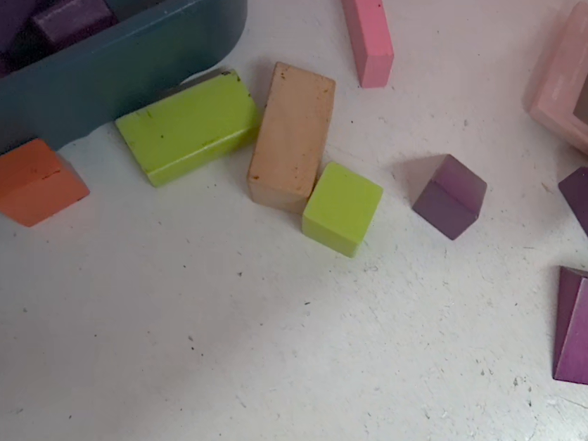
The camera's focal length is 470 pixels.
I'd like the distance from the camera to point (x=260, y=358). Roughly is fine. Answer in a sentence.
It's roughly 236 millimetres from the lens.
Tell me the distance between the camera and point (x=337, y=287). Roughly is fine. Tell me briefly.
Around 245 millimetres.
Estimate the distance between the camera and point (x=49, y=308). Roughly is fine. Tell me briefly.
Depth: 244 millimetres.
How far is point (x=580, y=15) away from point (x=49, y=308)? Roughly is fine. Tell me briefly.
321 millimetres or so.
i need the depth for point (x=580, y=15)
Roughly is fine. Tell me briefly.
Roughly 273 millimetres.
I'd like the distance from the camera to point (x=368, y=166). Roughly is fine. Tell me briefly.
About 262 millimetres.
